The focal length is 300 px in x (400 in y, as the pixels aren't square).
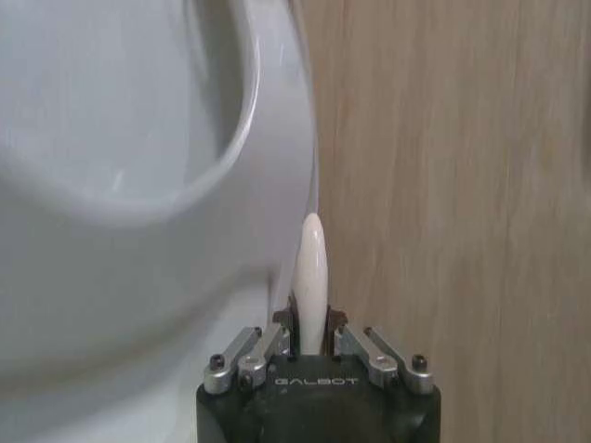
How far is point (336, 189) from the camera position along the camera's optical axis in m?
0.66

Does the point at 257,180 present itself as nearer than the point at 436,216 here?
Yes

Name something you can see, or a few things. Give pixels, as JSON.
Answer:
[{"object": "handle", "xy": [311, 272]}]

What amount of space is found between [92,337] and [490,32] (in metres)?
0.65

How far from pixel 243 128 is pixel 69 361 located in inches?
6.24

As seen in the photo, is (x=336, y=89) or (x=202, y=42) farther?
(x=336, y=89)

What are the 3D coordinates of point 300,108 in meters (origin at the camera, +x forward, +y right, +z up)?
(0.289, 0.005, 0.081)

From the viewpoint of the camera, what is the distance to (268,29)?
0.872 feet

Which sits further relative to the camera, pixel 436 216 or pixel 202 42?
pixel 436 216

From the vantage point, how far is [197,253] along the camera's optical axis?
21.9cm

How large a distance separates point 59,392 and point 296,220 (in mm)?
203

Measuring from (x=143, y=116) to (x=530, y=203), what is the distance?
0.56m

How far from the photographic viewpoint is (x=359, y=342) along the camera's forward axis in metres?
0.14

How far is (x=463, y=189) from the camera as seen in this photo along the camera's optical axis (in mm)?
531

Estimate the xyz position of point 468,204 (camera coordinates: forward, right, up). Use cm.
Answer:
(52.6, 30.5, 2.2)

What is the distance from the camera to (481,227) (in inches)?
20.23

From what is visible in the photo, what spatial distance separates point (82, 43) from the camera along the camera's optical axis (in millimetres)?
198

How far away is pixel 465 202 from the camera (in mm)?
528
